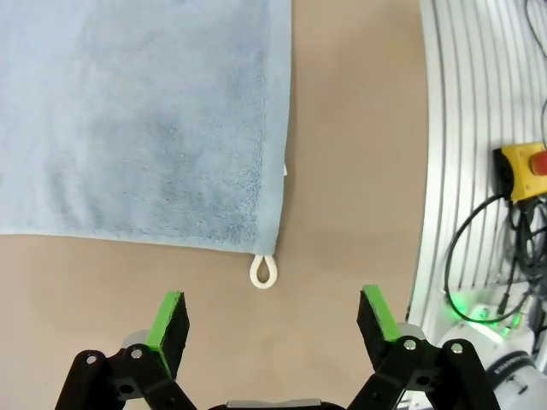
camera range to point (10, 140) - 22 cm
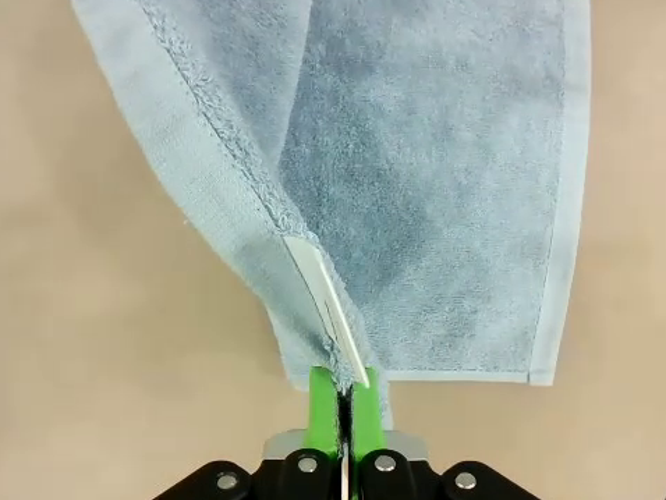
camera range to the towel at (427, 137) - 27 cm
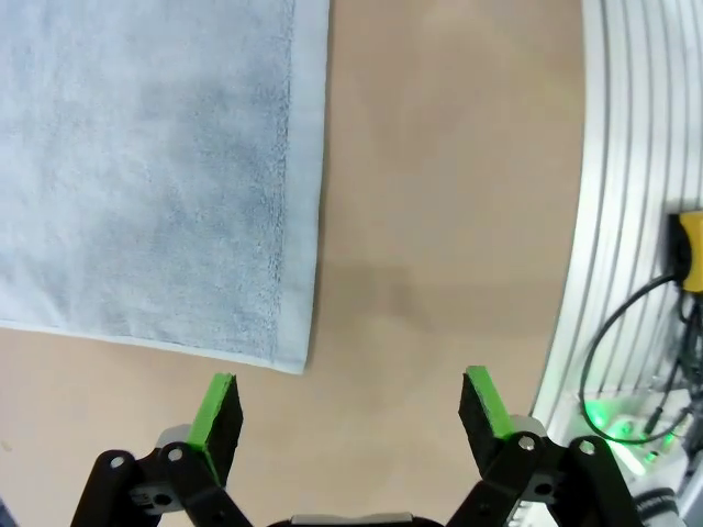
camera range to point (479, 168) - 20 cm
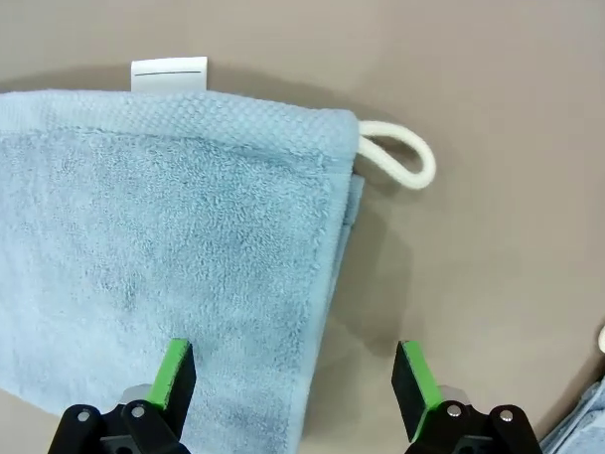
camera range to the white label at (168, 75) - 12 cm
